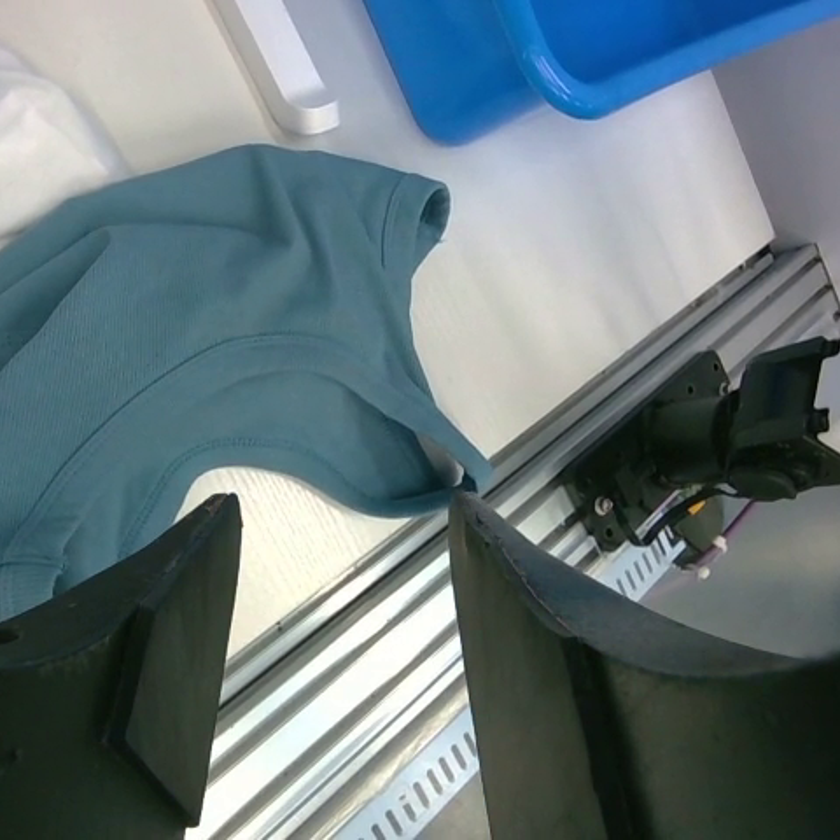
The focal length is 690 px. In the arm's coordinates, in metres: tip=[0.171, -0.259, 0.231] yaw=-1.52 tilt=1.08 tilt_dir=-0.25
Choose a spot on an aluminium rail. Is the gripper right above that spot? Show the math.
Aluminium rail: pixel (347, 672)
Where the gripper would land: (149, 512)
Offset right in the image ≈ 0.123 m
Offset up in the image ≈ -0.090 m
Image right, in the arm's axes = (cos(yaw), sin(yaw)) = (cos(-1.52), sin(-1.52)) = (0.051, -0.999)
Image up, in the arm's axes = (-sin(yaw), cos(yaw)) = (0.999, 0.051)
Move = offset right × image right + offset up × image up = 0.123 × (0.051, -0.999) + (-0.090) × (0.999, 0.051) = (-0.084, -0.127) m
Target = tip + move = (0.171, -0.259) + (-0.084, -0.127) = (0.087, -0.386) m
Distance to move = √((-0.084)² + (-0.127)²) = 0.152 m
Lined up (within 0.02 m)? 0.152 ≥ 0.02, so no
